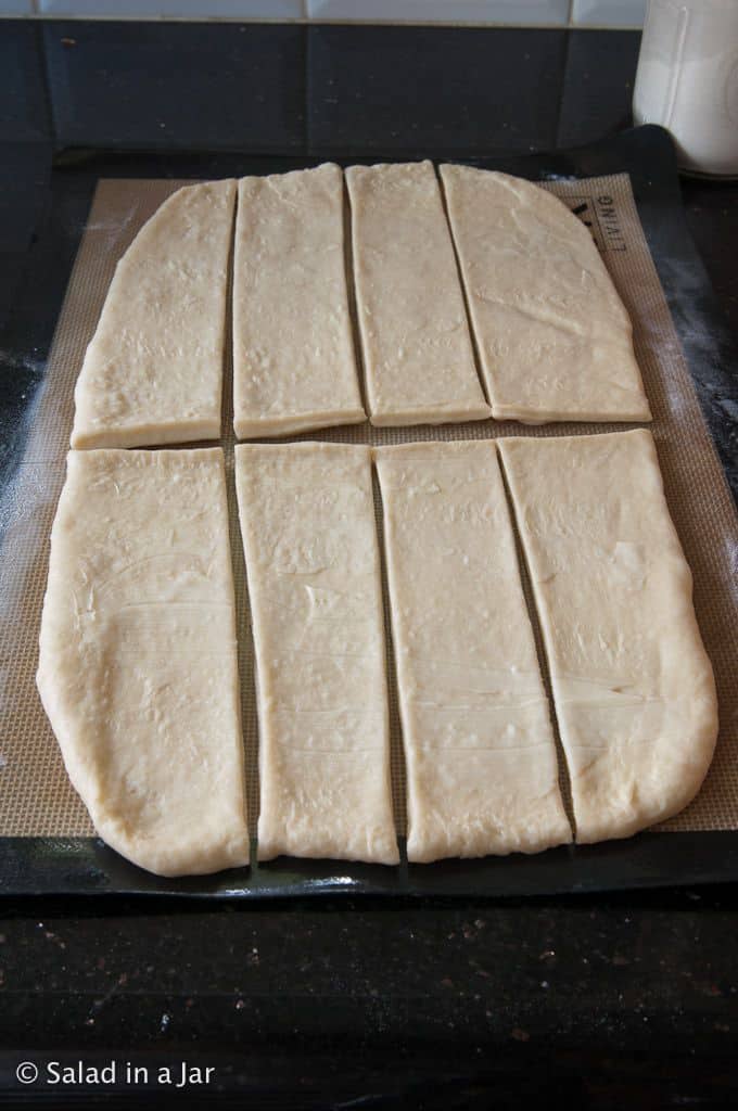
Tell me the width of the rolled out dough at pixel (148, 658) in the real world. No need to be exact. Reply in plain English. The rolled out dough at pixel (148, 658) is roughly 8cm across.
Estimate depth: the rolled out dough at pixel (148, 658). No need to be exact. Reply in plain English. From the viewpoint of this photo, the rolled out dough at pixel (148, 658) is 67cm away.
